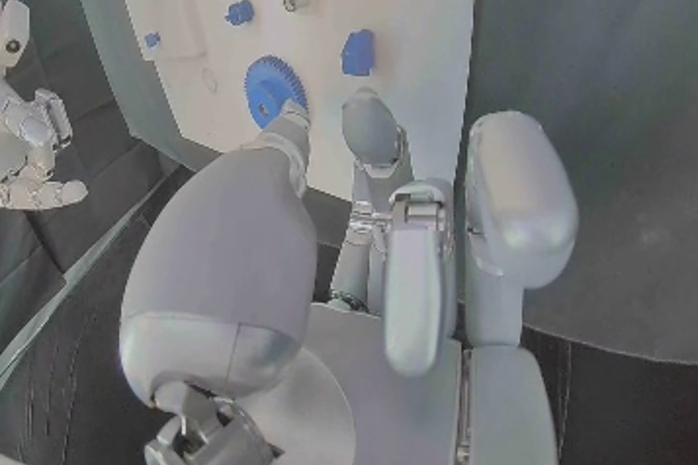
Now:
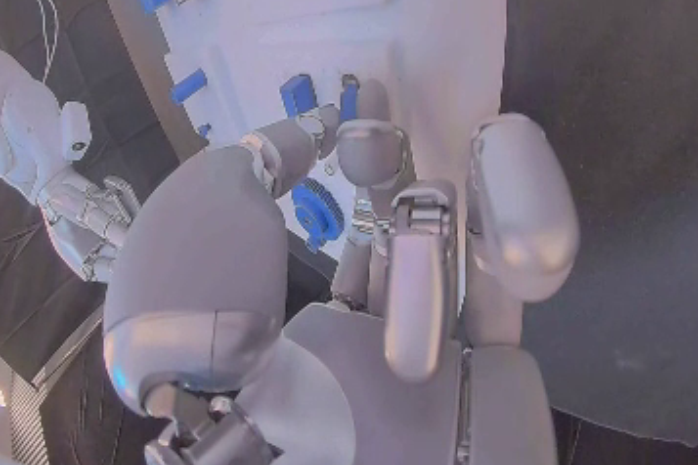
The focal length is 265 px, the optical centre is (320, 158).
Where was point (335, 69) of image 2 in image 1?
out of view
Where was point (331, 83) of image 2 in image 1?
out of view
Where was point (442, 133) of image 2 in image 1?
out of view
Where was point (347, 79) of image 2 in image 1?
out of view
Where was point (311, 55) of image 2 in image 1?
out of view
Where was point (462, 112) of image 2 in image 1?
out of view
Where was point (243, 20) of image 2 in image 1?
out of view
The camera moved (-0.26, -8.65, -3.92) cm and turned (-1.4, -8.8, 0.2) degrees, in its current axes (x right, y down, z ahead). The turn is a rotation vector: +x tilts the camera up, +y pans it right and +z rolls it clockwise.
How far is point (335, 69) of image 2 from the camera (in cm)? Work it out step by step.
Match in image 1: out of view, so can't triangulate
Depth by eye ≈ 14.8 cm
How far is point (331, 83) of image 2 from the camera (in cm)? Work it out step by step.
Match in image 1: out of view, so can't triangulate
Depth by eye ≈ 15.5 cm
